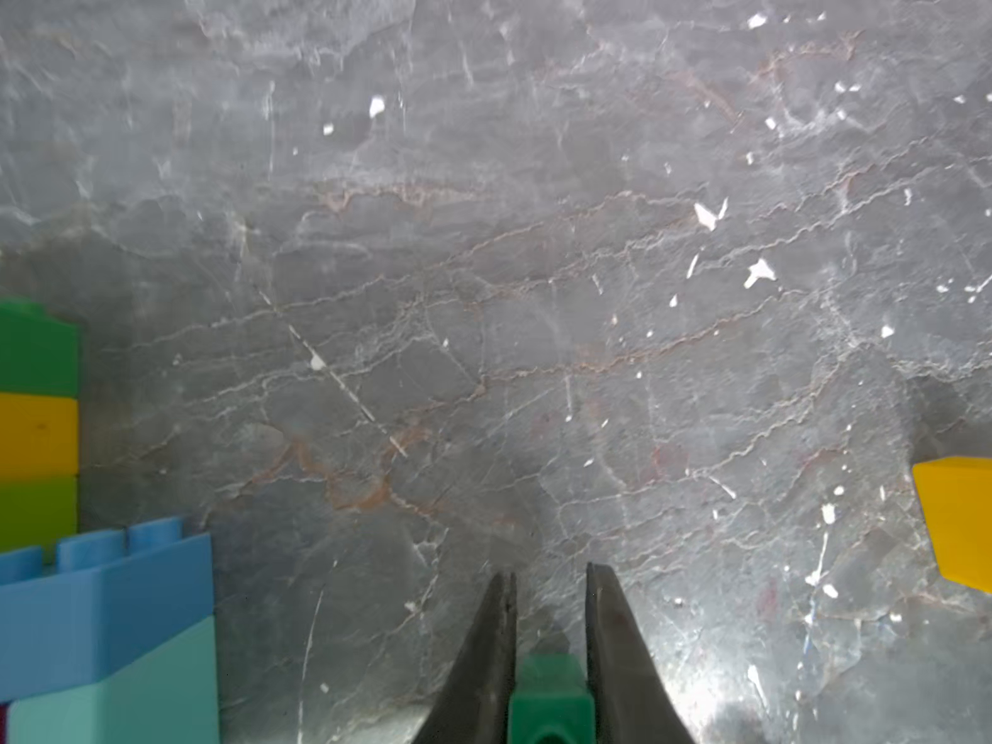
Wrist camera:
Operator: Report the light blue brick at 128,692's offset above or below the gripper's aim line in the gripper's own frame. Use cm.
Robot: 0.5 cm down.
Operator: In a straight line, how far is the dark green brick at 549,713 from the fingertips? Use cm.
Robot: Estimated at 3.0 cm.
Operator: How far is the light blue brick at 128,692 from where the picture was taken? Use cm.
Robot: Looks like 8.4 cm.
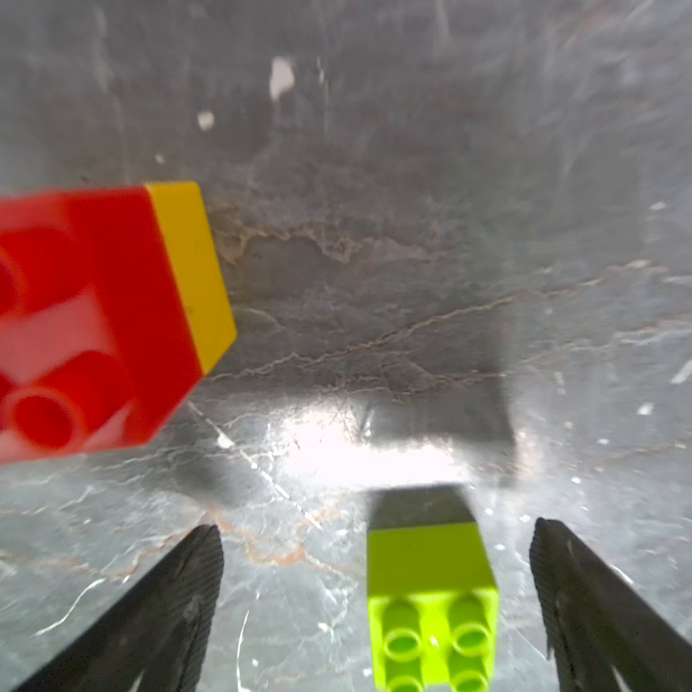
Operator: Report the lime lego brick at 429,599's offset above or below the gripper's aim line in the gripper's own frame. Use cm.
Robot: 0.6 cm down.
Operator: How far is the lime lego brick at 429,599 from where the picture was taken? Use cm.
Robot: Looks like 9.1 cm.
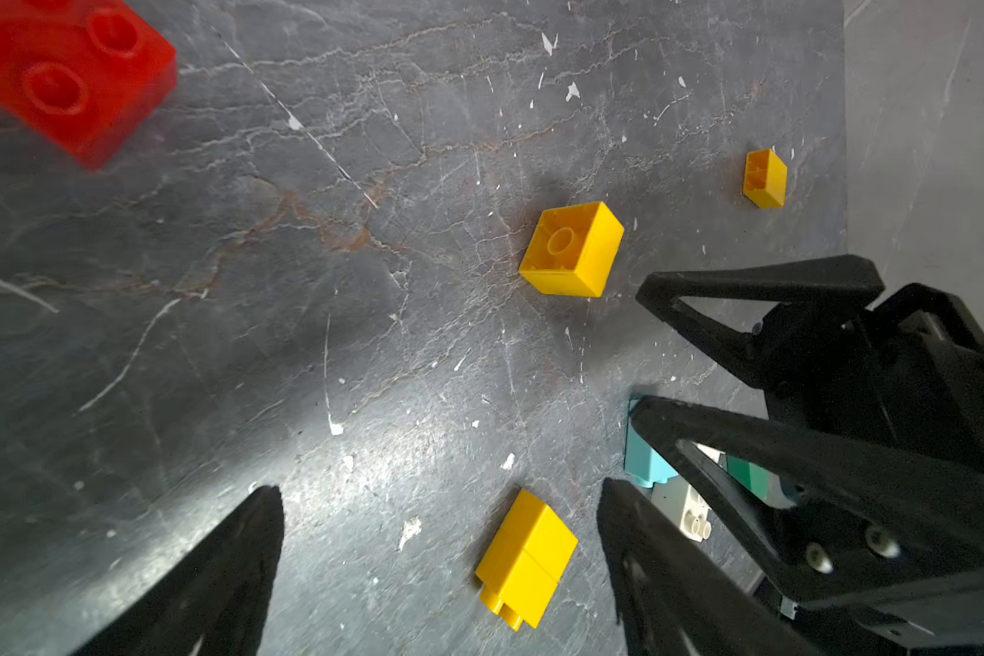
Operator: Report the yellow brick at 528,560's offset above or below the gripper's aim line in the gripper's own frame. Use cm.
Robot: 8.0 cm down.
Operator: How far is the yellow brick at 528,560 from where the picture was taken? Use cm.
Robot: Looks like 16.3 cm.
